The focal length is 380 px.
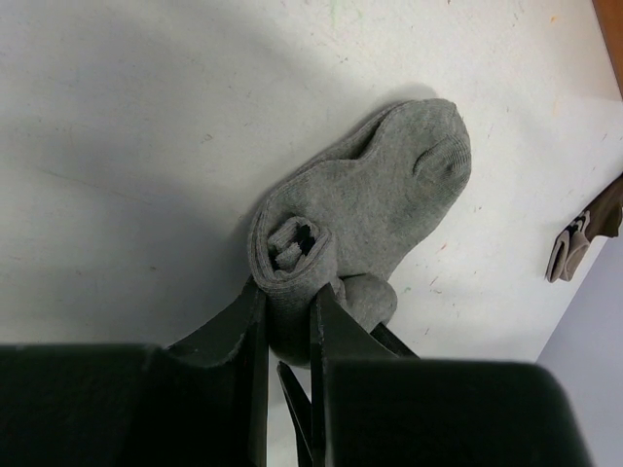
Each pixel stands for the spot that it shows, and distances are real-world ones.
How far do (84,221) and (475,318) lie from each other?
340 mm

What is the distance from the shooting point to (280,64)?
0.129m

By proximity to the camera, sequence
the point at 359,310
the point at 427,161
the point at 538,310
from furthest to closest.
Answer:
the point at 538,310 → the point at 427,161 → the point at 359,310

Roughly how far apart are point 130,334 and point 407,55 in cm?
15.8

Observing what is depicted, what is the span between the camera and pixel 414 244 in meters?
0.203

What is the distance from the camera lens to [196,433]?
2.16 inches

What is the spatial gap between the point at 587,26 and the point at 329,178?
0.778 ft

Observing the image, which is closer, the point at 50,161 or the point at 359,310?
the point at 50,161

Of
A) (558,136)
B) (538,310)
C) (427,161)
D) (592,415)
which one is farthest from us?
(592,415)

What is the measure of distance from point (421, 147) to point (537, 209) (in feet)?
0.741

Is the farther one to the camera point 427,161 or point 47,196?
point 427,161

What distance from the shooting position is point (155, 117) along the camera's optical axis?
111 millimetres

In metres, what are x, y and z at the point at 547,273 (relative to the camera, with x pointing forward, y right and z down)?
(0.444, 0.279, 0.045)

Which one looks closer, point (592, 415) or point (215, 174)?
point (215, 174)

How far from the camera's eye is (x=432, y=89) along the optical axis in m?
0.183

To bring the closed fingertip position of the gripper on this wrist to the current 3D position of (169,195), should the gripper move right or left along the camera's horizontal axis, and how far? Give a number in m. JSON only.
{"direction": "left", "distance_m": 0.040}

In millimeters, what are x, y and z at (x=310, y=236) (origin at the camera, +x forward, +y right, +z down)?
(142, 0, 0)

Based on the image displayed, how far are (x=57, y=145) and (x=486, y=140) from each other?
224 mm

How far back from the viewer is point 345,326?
9.1 cm

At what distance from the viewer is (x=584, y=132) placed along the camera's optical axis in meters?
0.334

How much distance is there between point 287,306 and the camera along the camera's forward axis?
125mm

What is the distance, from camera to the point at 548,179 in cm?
32.7

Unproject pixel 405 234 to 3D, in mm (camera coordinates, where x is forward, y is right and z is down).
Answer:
(195, 49, -1)

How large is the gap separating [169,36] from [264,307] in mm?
80

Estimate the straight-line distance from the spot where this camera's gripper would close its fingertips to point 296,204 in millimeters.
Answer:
30

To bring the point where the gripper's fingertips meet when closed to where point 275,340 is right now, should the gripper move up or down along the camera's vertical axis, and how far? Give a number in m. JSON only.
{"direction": "down", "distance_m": 0.018}

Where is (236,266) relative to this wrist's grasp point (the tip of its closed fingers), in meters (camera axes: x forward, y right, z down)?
(0.003, -0.024, -0.006)
